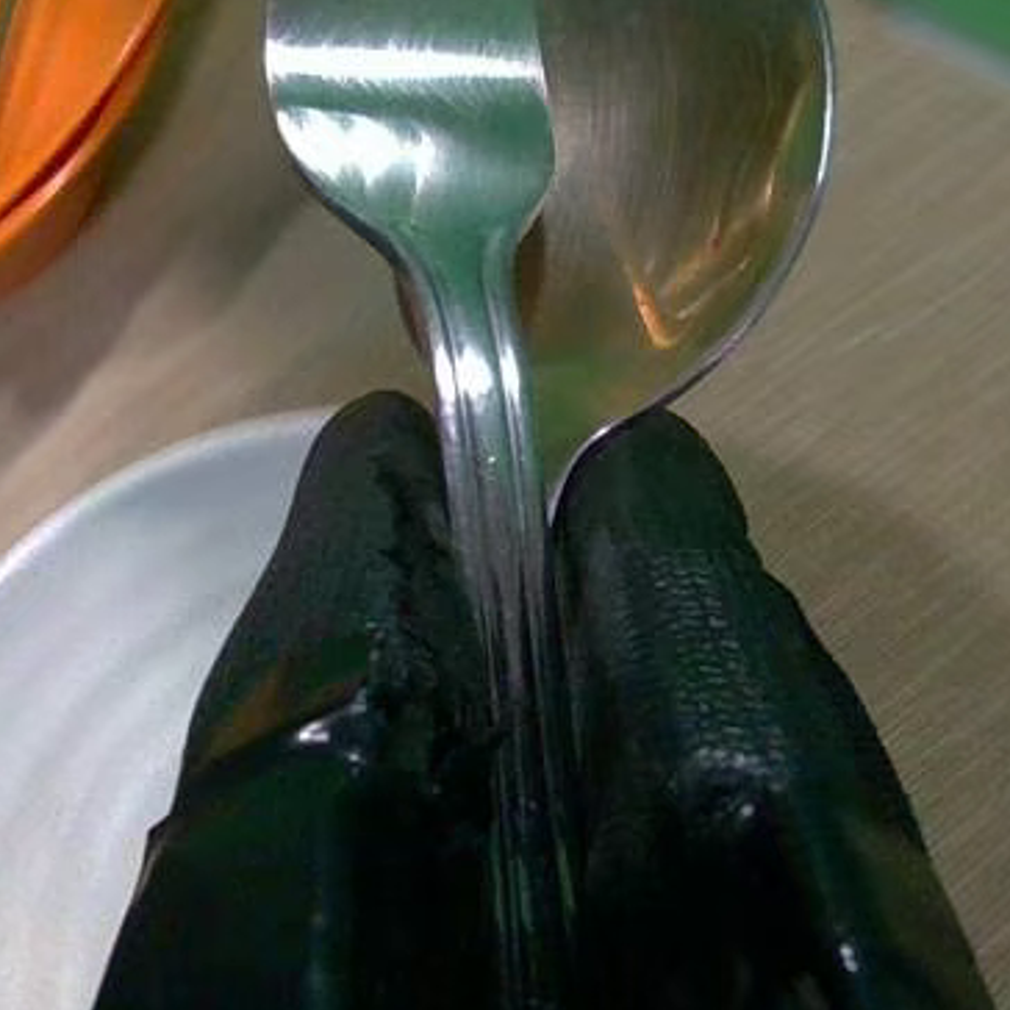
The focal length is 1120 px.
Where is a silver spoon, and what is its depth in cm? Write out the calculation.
Position in the image: (683, 37)
Endpoints: (555, 155), (824, 167)
Size in the image = √((824 − 555)² + (167 − 155)²) = 269 px
Actual size ≈ 2.6 cm
Distance = focal length × actual size ÷ size in the image = 1120 × 2.6 ÷ 269 = 10.8 cm
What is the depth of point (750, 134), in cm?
11.1
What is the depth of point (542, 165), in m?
0.108
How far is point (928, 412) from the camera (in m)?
0.217
